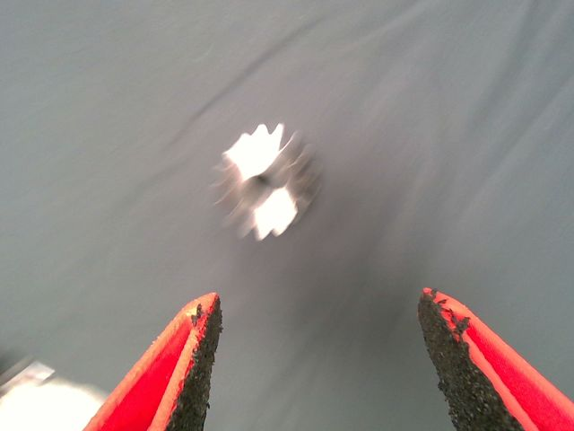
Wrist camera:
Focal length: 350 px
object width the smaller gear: 2.6 inches.
